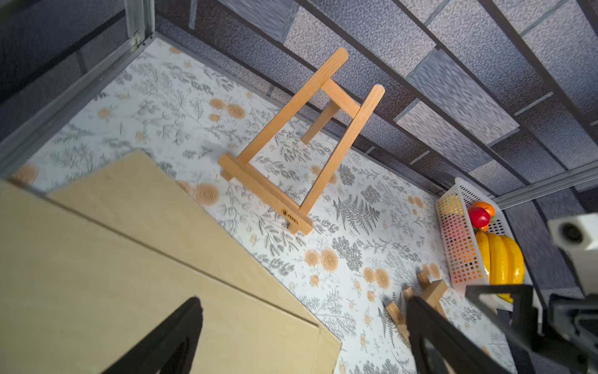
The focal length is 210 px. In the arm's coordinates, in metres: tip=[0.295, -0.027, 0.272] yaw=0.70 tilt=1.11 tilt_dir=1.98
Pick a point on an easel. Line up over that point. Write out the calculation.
Easel: pixel (237, 168)
Spot straight below the gripper: (210, 321)
Gap right in the picture ~ -0.009 m (measured in the arm's xy plane; from this camera angle, the point appears right of the landing spot)
Gap up in the picture ~ 0.201 m
Picture right, in the arm's axes = (cos(yaw), sin(yaw)) = (cos(0.70), sin(0.70)) = (0.765, 0.644)
Picture up, in the arm's axes = (-sin(yaw), cos(yaw)) = (-0.644, 0.765)
Move = gap right * picture right + gap up * picture up = -0.009 * (0.765, 0.644) + 0.201 * (-0.644, 0.765) = (-0.136, 0.148) m
New position = tip + move = (0.295, -0.027) + (-0.136, 0.148) = (0.159, 0.121) m
Distance to move = sqrt((-0.136)**2 + 0.148**2) = 0.201 m
Lined up before the move (within 0.02 m)? 0.201 >= 0.02, so no
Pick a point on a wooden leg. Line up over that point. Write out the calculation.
Wooden leg: pixel (333, 64)
Spot straight below the gripper: (210, 321)
Gap right in the picture ~ 0.065 m
Gap up in the picture ~ 0.280 m
Picture right, in the arm's axes = (cos(yaw), sin(yaw)) = (cos(0.70), sin(0.70)) = (0.765, 0.644)
Picture up, in the arm's axes = (-sin(yaw), cos(yaw)) = (-0.644, 0.765)
Move = gap right * picture right + gap up * picture up = 0.065 * (0.765, 0.644) + 0.280 * (-0.644, 0.765) = (-0.131, 0.256) m
New position = tip + move = (0.295, -0.027) + (-0.131, 0.256) = (0.164, 0.229) m
Distance to move = sqrt((-0.131)**2 + 0.256**2) = 0.288 m
Lined up before the move (within 0.02 m)? 0.288 >= 0.02, so no
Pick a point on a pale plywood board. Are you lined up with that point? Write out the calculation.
Pale plywood board: pixel (129, 196)
Spot straight below the gripper: (210, 321)
Gap right in the picture ~ -0.139 m
Gap up in the picture ~ 0.138 m
Picture right, in the arm's axes = (cos(yaw), sin(yaw)) = (cos(0.70), sin(0.70)) = (0.765, 0.644)
Picture up, in the arm's axes = (-sin(yaw), cos(yaw)) = (-0.644, 0.765)
Move = gap right * picture right + gap up * picture up = -0.139 * (0.765, 0.644) + 0.138 * (-0.644, 0.765) = (-0.195, 0.016) m
New position = tip + move = (0.295, -0.027) + (-0.195, 0.016) = (0.100, -0.011) m
Distance to move = sqrt((-0.195)**2 + 0.016**2) = 0.196 m
Lined up (within 0.02 m)? 0.196 >= 0.02, so no
